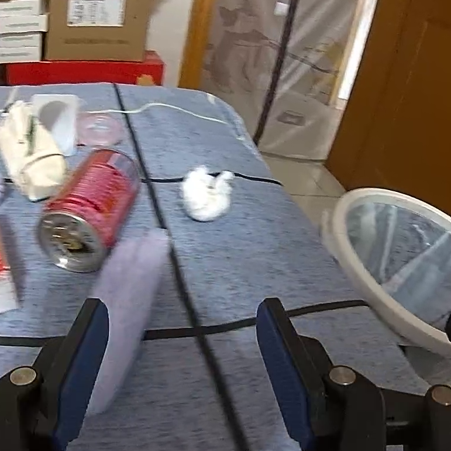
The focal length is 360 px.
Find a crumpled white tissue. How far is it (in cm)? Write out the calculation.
Position in the image: (206, 192)
Edges: (180, 190), (231, 198)
Apparent size = √((231 - 180)² + (198 - 190)²) = 52 px
Real size ≈ 4.1 cm
Depth = focal length × real size / apparent size = 360 × 4.1 / 52 = 28.4 cm
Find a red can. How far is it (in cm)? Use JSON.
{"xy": [95, 210], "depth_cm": 21.3}
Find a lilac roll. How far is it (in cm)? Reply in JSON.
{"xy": [130, 300], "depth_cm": 17.9}
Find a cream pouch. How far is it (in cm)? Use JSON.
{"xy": [28, 154], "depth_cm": 27.1}
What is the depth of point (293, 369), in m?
0.080
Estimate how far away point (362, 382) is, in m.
0.071
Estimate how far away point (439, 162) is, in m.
0.858
